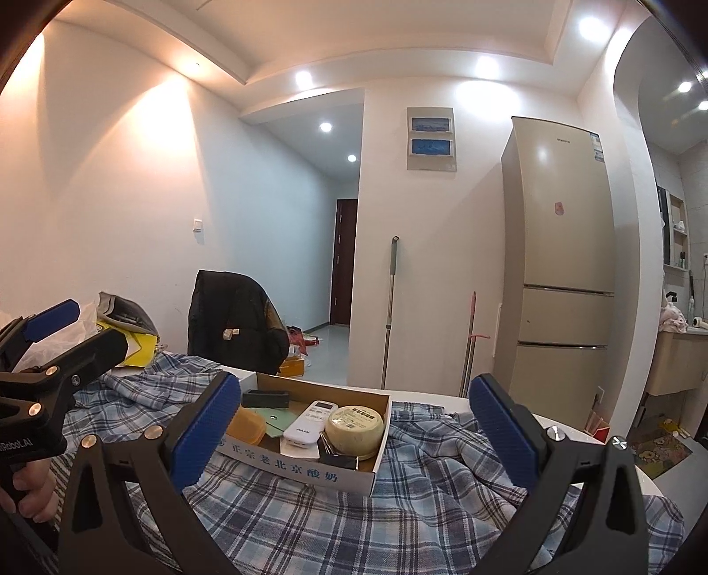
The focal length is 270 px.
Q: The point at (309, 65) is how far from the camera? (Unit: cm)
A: ~146.4 cm
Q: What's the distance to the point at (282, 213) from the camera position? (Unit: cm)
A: ~306.8 cm
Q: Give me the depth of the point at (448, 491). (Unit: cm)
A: ~22.8 cm
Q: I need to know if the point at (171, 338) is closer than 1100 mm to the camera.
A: no
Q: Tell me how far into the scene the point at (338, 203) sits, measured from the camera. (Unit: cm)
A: ~459.7 cm
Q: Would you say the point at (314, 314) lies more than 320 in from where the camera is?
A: no
